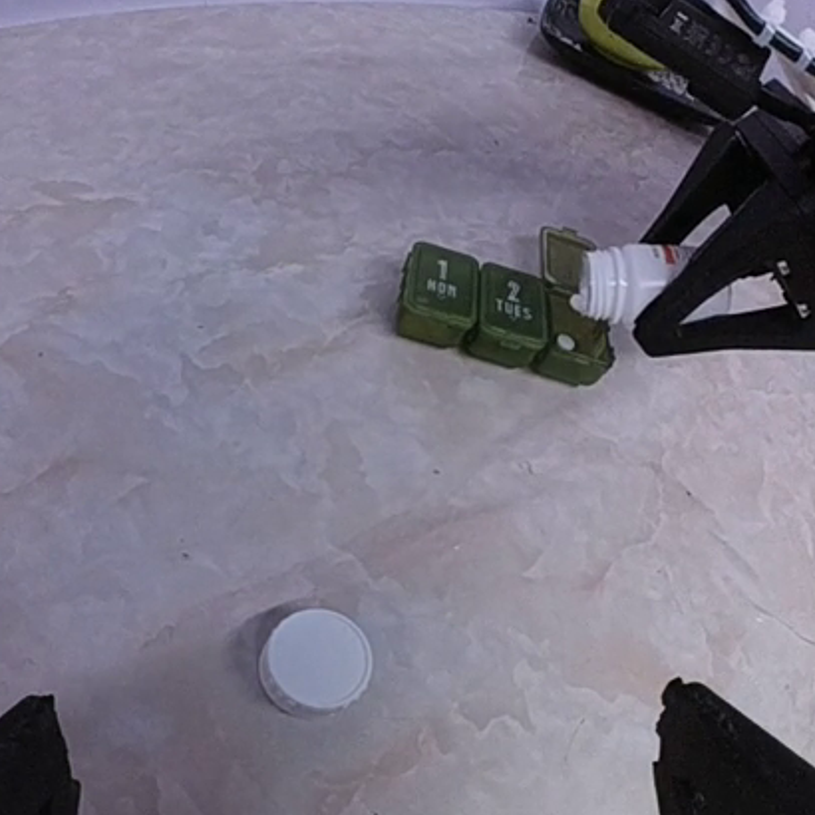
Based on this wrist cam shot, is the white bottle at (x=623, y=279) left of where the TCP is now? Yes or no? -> no
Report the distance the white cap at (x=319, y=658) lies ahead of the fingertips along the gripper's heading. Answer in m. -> 0.067
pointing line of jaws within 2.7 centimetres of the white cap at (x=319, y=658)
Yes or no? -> no
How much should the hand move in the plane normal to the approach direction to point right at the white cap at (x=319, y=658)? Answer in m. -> 0.010 to the left / 0.056 down
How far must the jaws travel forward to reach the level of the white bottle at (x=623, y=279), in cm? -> 17.1
